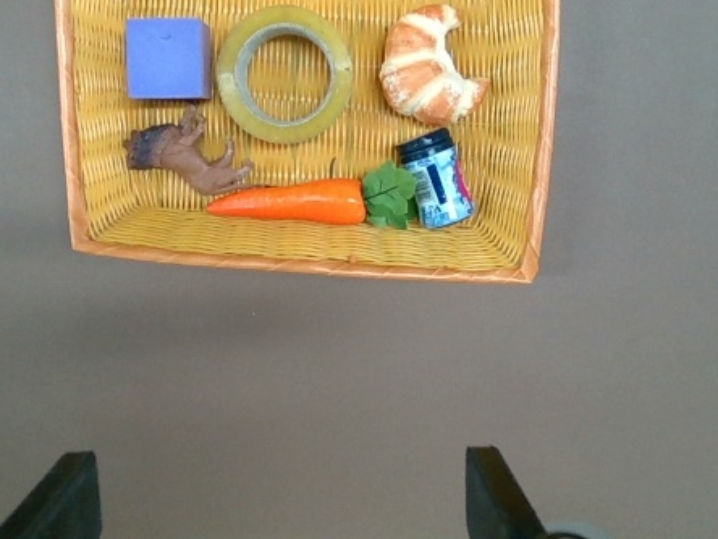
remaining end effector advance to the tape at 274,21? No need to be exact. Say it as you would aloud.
thirty-six centimetres
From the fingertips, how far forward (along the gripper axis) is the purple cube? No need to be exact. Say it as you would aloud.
thirty-five centimetres
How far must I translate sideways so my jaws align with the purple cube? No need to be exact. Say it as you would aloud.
left by eleven centimetres
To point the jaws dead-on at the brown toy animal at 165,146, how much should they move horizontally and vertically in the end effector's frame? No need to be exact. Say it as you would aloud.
left by twelve centimetres, up by nine centimetres
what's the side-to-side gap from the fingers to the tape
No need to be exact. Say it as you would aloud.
left by three centimetres
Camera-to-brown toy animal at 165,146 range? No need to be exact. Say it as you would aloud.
fifty-four centimetres
